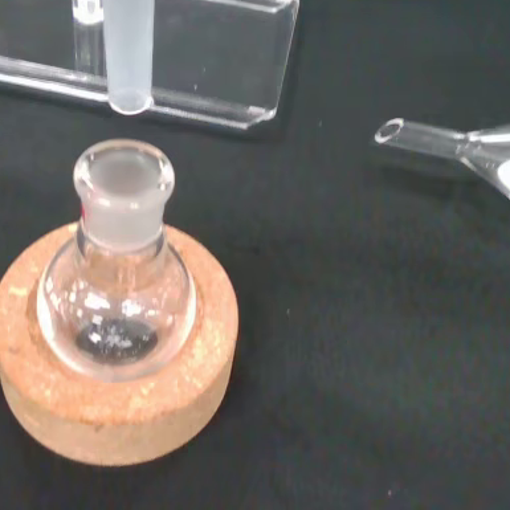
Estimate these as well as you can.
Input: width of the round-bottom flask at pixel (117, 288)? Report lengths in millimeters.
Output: The round-bottom flask at pixel (117, 288): about 41 mm.
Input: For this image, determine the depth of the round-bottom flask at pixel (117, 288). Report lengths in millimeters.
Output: 234 mm or so.
